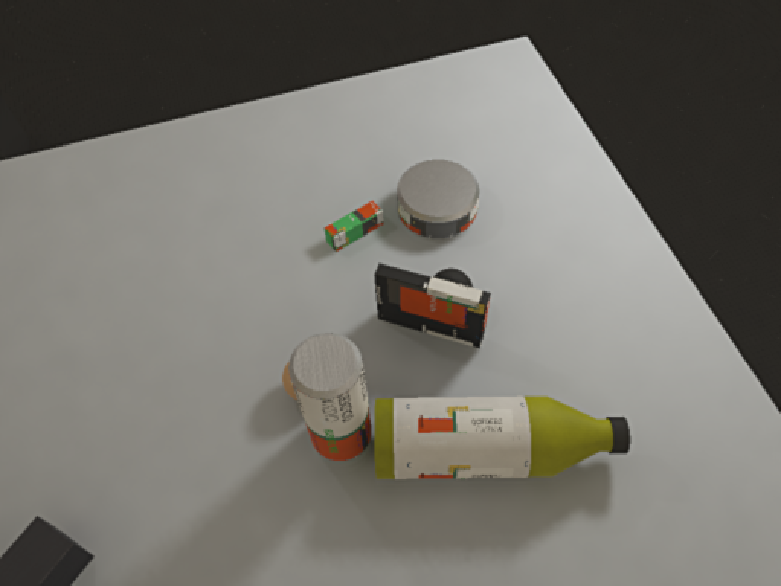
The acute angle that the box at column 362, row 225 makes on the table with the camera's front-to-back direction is 57°.
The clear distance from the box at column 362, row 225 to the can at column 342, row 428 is 16.9 cm.
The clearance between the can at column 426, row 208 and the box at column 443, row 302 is 9.2 cm.
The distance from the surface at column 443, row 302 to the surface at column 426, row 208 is 13.2 cm.
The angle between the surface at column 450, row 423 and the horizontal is 2°.
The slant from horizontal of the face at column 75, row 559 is 90°.
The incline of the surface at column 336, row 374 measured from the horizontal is 0°.
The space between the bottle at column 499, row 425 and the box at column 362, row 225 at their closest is 18.7 cm.
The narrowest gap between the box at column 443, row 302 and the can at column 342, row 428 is 9.2 cm.
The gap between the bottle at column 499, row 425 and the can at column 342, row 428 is 0.5 cm.
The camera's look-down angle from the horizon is 57°.
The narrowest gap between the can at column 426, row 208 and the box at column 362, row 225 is 1.8 cm.
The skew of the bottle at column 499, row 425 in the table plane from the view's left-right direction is 0°.
